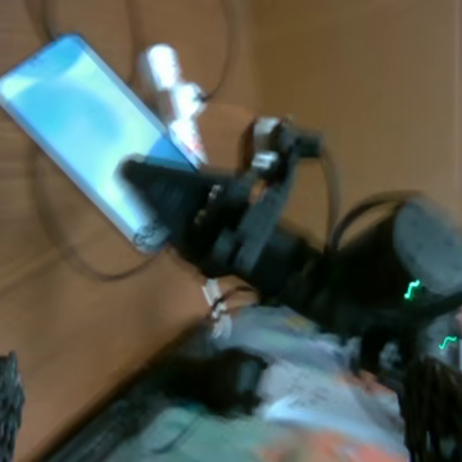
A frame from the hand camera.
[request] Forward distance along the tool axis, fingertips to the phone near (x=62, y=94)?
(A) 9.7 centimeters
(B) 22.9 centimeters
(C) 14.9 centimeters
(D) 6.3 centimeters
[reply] (B)
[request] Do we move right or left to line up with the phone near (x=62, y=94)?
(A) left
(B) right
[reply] (A)
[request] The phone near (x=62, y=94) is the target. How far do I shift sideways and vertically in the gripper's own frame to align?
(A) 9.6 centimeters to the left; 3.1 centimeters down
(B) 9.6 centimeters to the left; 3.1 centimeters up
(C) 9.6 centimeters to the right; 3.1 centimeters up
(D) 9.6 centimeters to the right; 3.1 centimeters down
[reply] (B)
